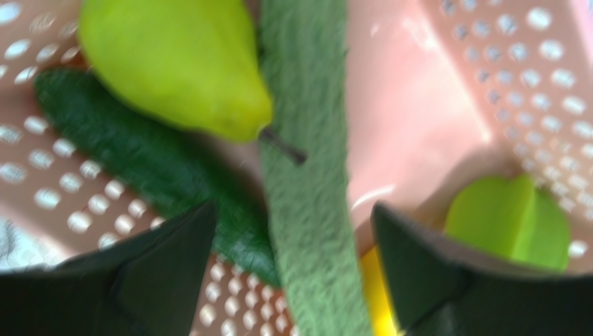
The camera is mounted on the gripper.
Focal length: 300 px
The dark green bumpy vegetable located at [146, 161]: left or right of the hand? left
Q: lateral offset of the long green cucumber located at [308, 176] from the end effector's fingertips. right by 0.7 centimetres
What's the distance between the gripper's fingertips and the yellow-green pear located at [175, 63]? approx. 8.2 centimetres
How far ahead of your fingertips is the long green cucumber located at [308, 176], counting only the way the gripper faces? approx. 0.9 centimetres
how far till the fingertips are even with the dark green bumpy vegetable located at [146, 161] approx. 1.8 centimetres
